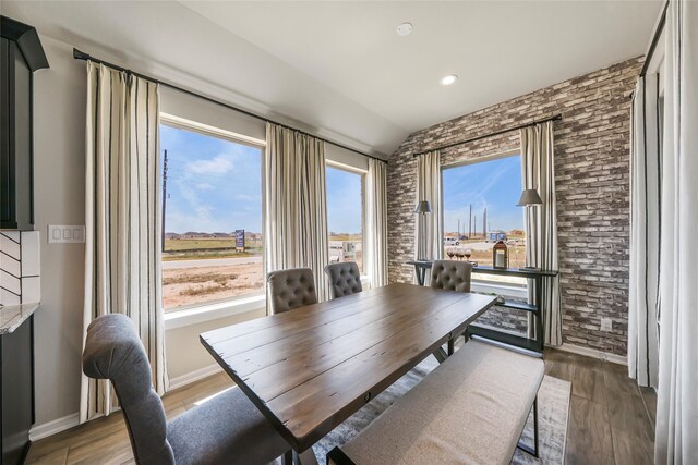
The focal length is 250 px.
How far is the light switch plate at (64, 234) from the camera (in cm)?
175.4
